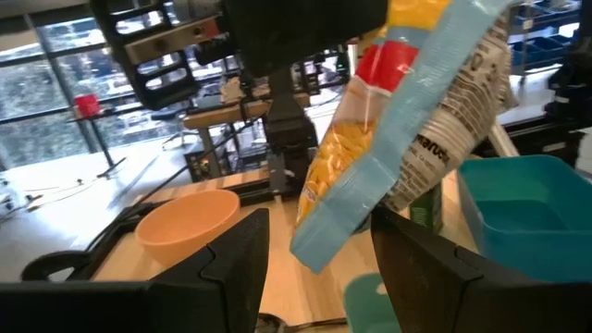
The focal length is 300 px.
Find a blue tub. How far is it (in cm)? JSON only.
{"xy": [524, 193], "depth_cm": 42.8}
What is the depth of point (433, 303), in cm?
6.8
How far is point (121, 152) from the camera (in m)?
4.515
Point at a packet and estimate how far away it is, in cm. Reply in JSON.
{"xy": [381, 117], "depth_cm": 9.6}
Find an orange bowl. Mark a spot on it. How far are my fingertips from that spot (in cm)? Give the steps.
Where the fingertips would meet: pixel (325, 222), depth ≈ 11.0 cm
Orange bowl: pixel (186, 223), depth ≈ 49.3 cm
Forward = object depth − fingertip depth = 49.3 − 11.0 = 38.3 cm
Right of the fingertips ≈ -19.4 cm
Down from the fingertips ≈ 7.0 cm
Total distance = √(forward² + right² + down²) = √(38.3² + (-19.4)² + 7.0²) = 43.5 cm
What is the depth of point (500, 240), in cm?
29.6
